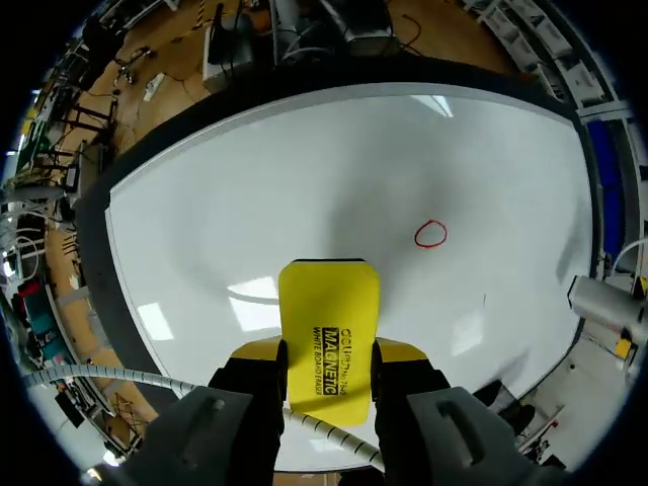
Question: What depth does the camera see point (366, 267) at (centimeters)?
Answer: The camera is 10.0 cm from point (366, 267).

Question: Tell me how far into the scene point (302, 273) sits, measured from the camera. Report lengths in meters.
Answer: Somewhere near 0.098 m.

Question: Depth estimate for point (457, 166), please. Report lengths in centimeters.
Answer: The camera is 17.3 cm from point (457, 166).

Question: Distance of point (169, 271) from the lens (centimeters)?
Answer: 18.4 cm or so.

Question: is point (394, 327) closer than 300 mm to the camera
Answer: yes

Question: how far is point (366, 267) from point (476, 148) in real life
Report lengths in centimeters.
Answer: Roughly 19.4 cm in a straight line.

